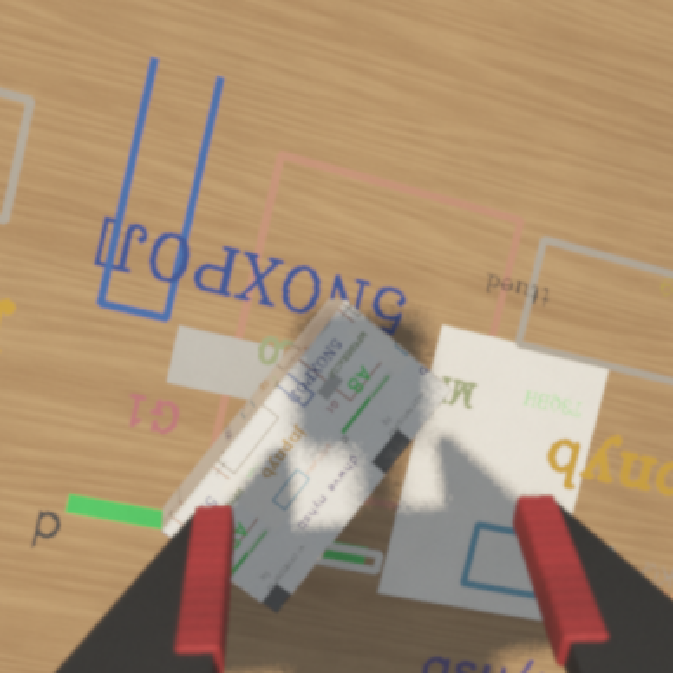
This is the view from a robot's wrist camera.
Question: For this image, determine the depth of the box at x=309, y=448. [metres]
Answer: I'd estimate 0.249 metres.

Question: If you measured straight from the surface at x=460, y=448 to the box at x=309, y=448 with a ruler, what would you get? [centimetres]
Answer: Just about 7.0 centimetres.

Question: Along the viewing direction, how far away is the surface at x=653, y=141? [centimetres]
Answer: Approximately 29.9 centimetres.

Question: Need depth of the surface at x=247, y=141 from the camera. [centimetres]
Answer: Maybe 26.6 centimetres.

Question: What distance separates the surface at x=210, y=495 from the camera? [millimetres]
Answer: Around 243 millimetres.

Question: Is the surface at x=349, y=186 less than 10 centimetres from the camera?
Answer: No.

